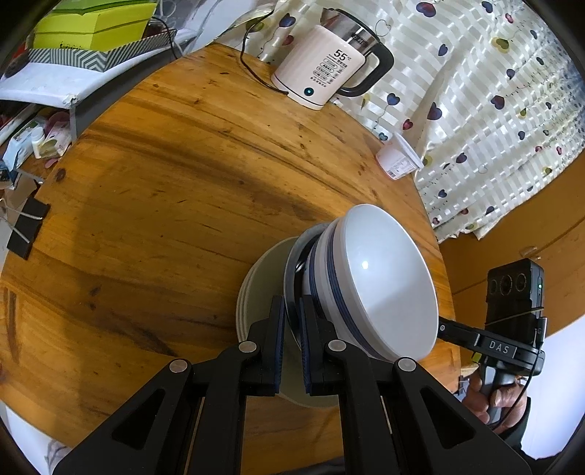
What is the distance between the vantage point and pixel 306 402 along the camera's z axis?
0.430 feet

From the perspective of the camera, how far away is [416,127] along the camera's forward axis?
2.039 feet

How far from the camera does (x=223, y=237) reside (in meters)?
0.190

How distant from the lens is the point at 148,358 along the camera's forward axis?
11.6 cm

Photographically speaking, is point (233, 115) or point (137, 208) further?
point (233, 115)

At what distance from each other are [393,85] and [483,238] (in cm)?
90.3

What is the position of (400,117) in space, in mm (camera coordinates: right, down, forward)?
(381, -444, 618)

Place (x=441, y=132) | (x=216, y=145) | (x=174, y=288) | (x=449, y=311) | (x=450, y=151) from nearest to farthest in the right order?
(x=174, y=288)
(x=216, y=145)
(x=449, y=311)
(x=441, y=132)
(x=450, y=151)

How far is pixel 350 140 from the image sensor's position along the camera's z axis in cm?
47.8

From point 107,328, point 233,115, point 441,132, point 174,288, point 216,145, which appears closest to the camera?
point 107,328

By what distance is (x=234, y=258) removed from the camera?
18.8 cm

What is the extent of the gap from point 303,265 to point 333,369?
75 mm

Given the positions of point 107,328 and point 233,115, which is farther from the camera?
point 233,115

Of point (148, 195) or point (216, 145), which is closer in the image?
point (148, 195)

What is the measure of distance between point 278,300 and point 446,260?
4.149 ft

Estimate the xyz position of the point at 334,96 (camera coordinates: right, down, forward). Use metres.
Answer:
(0.129, -0.436, 0.546)

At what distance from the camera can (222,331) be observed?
156 millimetres

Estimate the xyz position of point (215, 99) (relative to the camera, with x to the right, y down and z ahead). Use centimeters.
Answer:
(-11.0, -21.4, 26.6)

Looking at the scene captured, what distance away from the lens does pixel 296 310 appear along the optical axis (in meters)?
0.123

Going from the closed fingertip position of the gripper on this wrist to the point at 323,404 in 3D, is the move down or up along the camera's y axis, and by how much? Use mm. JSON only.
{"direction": "down", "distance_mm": 84}

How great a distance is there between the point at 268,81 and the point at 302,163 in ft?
0.874

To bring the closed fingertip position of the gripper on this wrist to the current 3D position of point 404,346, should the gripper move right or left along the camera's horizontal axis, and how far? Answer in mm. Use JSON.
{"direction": "right", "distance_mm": 68}

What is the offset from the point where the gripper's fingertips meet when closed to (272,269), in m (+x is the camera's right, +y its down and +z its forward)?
(-0.013, -0.017, 0.034)

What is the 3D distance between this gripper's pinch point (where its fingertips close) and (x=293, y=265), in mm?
24

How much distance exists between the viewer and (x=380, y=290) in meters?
0.170

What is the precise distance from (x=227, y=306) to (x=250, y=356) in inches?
4.00

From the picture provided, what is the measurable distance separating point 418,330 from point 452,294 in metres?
1.145
